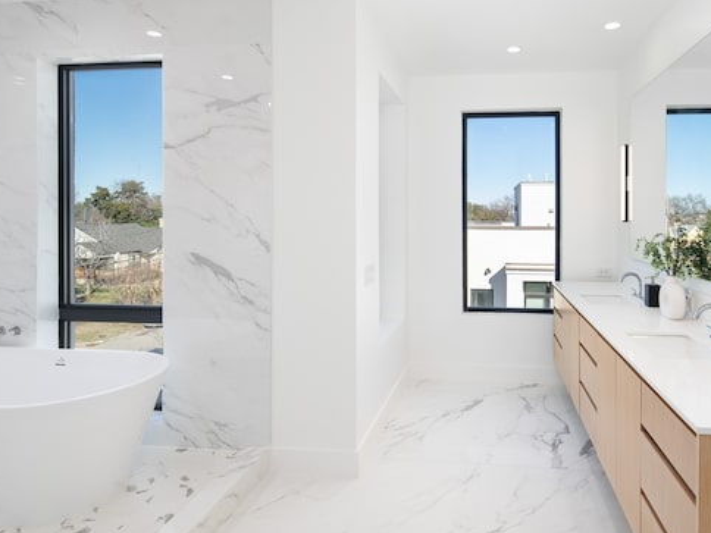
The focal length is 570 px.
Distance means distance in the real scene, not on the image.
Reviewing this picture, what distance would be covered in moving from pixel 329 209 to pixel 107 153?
1.65 metres

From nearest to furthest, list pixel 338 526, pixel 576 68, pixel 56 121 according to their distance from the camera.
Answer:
1. pixel 338 526
2. pixel 56 121
3. pixel 576 68

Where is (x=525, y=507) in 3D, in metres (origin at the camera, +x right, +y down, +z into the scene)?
(0.80, 1.14, 2.63)

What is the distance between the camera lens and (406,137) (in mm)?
4690

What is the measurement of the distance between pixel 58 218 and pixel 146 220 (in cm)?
53

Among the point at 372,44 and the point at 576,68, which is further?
the point at 576,68

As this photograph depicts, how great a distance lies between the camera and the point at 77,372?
3293 mm

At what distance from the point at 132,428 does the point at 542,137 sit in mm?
3800

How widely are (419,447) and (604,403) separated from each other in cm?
124

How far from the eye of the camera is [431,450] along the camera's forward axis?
11.0ft

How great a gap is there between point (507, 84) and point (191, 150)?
2.73 metres

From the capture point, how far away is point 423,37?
3.77 meters

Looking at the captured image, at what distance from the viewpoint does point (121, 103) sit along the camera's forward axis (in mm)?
3736

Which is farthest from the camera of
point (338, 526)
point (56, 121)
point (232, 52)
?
point (56, 121)

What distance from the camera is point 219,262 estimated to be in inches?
125

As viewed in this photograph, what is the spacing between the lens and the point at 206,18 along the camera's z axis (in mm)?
3142

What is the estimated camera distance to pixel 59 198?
372 centimetres

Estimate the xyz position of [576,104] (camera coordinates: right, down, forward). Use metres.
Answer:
(1.80, -1.32, 4.50)

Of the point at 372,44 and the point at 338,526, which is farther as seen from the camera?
the point at 372,44

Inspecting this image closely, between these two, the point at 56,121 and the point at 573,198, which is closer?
the point at 56,121

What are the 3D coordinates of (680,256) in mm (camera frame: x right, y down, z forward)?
(1741, -55, 2913)

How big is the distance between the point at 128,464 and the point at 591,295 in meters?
3.00

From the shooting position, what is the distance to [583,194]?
14.8ft
